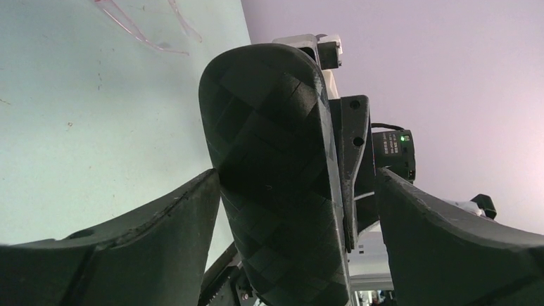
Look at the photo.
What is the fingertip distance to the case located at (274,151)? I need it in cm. Close to 2.1 centimetres.
